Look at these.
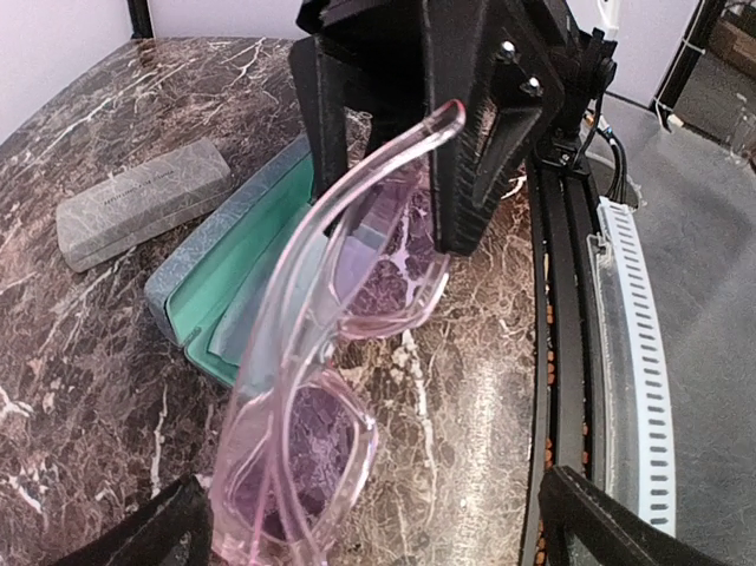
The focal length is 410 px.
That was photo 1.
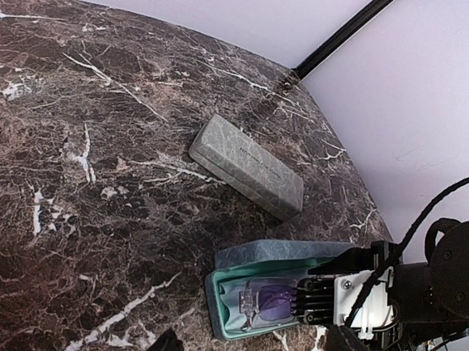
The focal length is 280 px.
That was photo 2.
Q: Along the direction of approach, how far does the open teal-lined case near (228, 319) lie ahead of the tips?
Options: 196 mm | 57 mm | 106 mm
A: 106 mm
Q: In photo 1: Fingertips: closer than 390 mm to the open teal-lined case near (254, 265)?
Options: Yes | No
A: Yes
